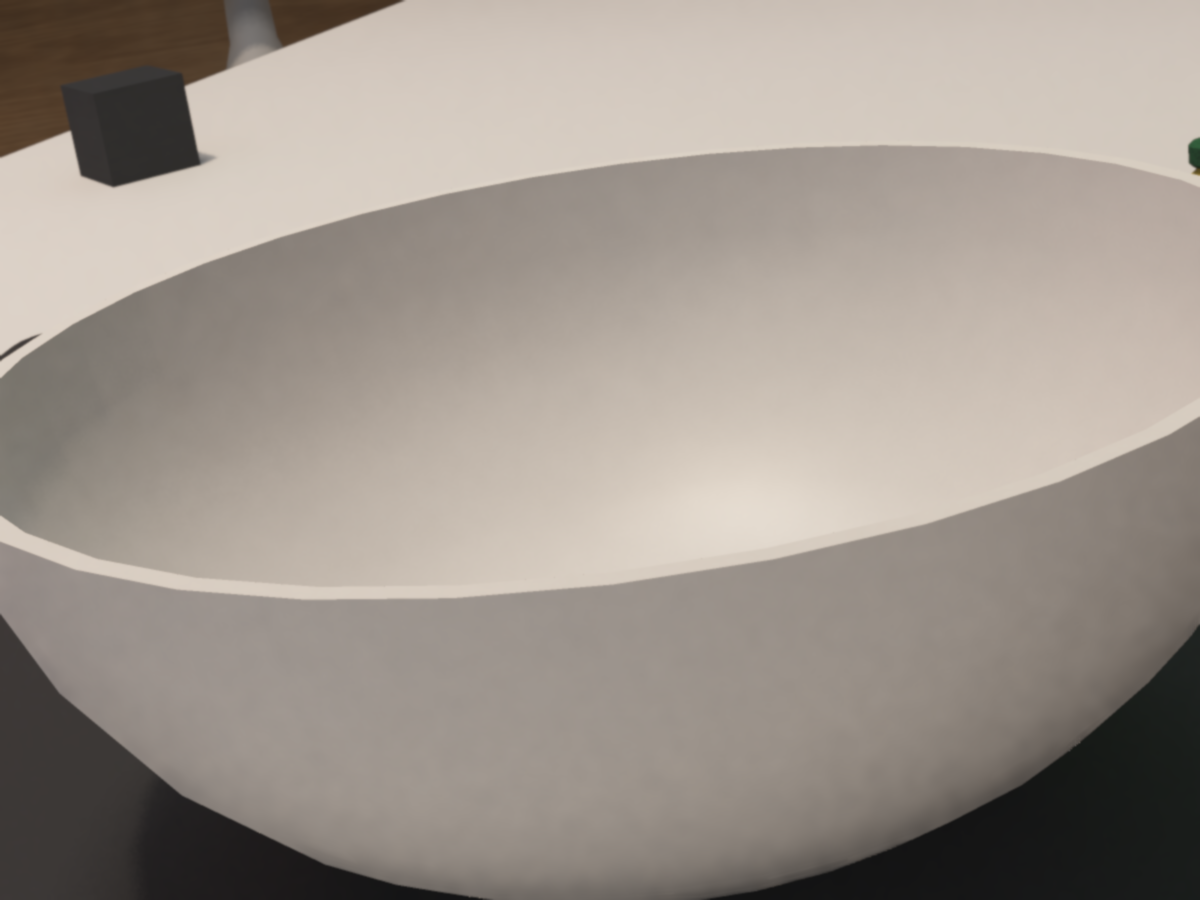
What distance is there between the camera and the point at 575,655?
8.74 inches

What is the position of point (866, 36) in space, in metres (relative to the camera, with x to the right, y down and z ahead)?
(0.099, -0.154, 0.827)

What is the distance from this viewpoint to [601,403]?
387 mm

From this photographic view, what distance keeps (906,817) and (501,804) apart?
4.9 centimetres

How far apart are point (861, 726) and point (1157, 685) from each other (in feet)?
0.349

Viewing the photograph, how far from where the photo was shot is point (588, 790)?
0.766 feet

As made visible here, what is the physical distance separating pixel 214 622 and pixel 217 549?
0.118 m

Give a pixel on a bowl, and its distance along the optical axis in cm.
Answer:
(615, 447), 38.4 cm

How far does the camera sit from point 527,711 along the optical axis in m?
0.226

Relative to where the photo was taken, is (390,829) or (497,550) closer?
(390,829)

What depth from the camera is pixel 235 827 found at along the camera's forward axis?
1.057ft

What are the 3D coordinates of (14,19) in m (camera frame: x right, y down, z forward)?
(-0.416, -0.306, 1.578)

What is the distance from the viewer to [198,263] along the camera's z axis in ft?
1.188

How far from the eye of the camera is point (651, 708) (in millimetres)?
225

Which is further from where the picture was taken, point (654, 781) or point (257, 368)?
point (257, 368)

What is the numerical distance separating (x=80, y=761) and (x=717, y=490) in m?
0.114

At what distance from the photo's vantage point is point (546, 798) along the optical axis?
235 millimetres

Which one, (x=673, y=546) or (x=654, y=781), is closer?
(x=654, y=781)
